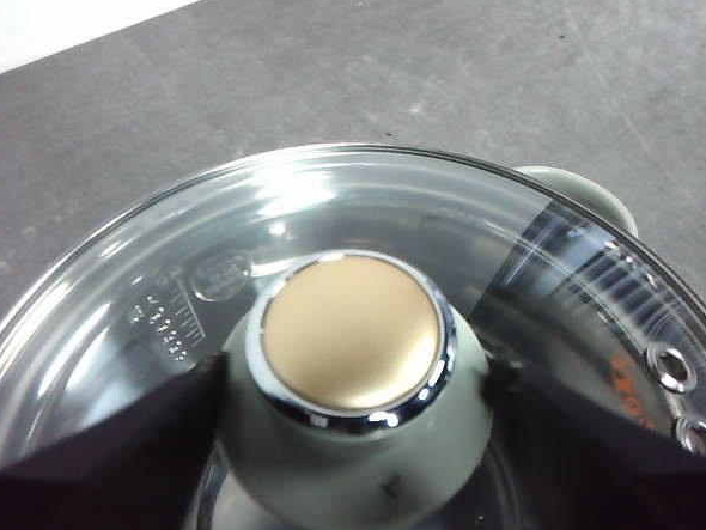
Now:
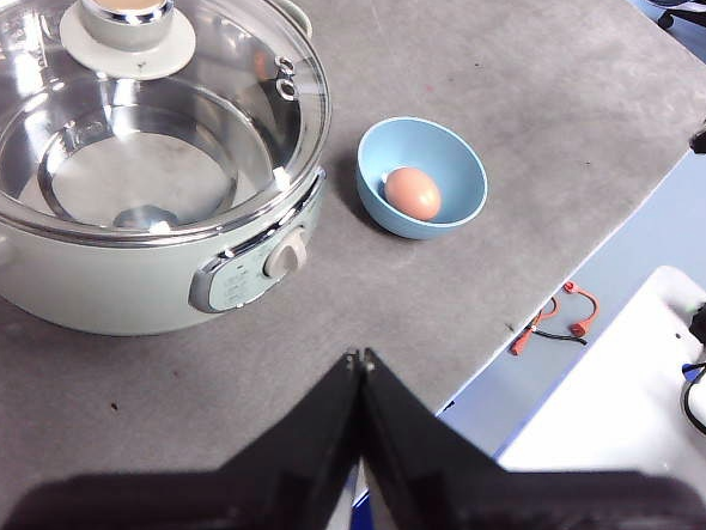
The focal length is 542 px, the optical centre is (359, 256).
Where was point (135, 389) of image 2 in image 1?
out of view
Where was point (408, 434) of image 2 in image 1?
on the gripper
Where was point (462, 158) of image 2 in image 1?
out of view
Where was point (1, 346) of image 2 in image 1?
out of view
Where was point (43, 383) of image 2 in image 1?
out of view
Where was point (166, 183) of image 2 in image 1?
hidden
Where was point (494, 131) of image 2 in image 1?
out of view
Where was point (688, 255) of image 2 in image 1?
out of view
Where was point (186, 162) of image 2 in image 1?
hidden
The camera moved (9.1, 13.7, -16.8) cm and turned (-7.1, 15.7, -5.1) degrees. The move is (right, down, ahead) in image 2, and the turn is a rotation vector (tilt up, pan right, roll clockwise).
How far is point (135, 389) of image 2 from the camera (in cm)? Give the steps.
In image 1: out of view, so can't triangulate
Depth ≈ 36.9 cm
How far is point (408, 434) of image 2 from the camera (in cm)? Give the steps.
In image 1: it moves with the camera, so can't triangulate
Depth ≈ 8.8 cm
